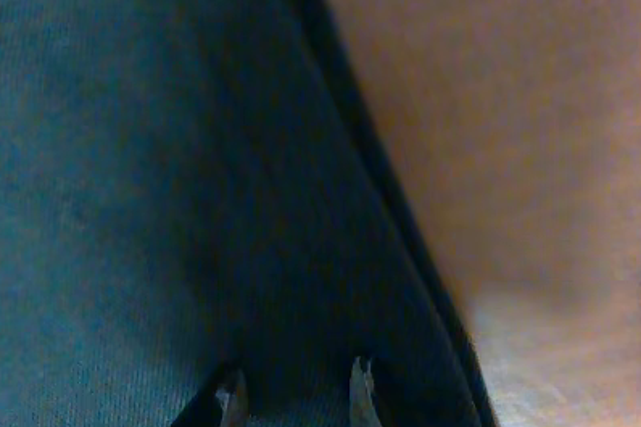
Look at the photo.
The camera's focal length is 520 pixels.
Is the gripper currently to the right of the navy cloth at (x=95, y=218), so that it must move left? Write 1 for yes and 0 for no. 1
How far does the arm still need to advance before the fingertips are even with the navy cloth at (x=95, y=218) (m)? About 0.015 metres.
